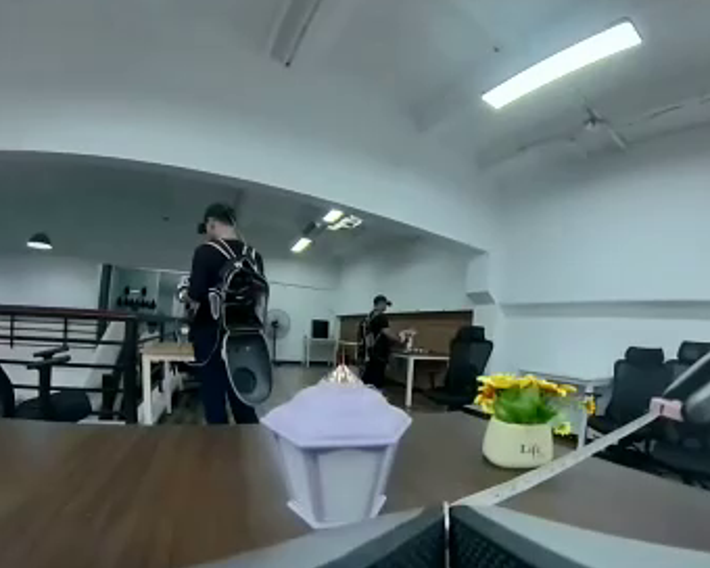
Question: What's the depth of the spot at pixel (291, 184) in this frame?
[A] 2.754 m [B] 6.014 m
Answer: A

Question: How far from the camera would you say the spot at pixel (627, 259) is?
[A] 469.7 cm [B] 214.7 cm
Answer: B

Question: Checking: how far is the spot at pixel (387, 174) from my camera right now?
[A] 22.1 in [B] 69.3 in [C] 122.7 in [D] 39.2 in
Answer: C

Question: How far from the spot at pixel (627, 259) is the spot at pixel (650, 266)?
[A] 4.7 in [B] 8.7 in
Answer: B

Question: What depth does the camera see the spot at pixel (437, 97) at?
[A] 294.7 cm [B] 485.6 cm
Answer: A

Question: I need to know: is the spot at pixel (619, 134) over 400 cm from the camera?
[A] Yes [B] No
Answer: B

